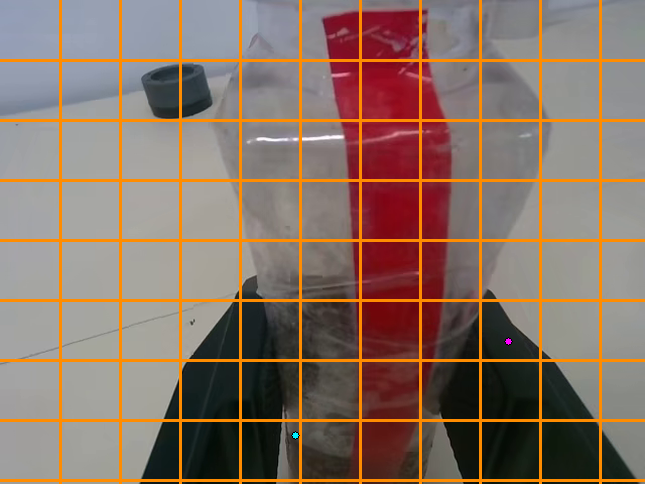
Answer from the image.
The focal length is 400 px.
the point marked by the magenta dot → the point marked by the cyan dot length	4.3 cm
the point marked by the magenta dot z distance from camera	6.4 cm
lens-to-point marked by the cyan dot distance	7.7 cm
